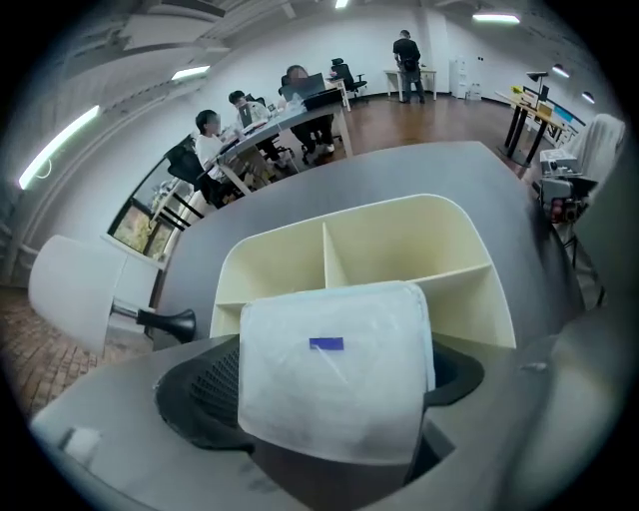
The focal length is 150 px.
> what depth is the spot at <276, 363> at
About 7.2 centimetres.
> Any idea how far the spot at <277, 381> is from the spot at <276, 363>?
About 1.8 centimetres.
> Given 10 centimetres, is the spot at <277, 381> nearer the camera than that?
Yes.
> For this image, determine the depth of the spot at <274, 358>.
About 7.5 centimetres.
